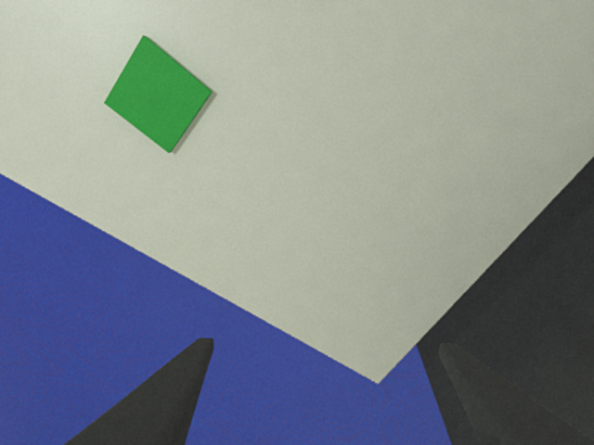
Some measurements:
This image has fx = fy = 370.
<question>I'm checking: the tile near (157,95) further than 5.8 inches from the camera?</question>
<answer>Yes.</answer>
<question>I'm checking: the surface at (149,189) further than 7 inches from the camera?</question>
<answer>Yes.</answer>
<question>I'm checking: the surface at (525,344) further than 11 inches from the camera?</question>
<answer>Yes.</answer>
<question>I'm checking: the surface at (86,233) further than 30 inches from the camera?</question>
<answer>Yes.</answer>
<question>I'm checking: the surface at (353,331) further than 9 inches from the camera?</question>
<answer>Yes.</answer>
<question>I'm checking: the surface at (58,440) further than 130 inches from the camera?</question>
<answer>No.</answer>
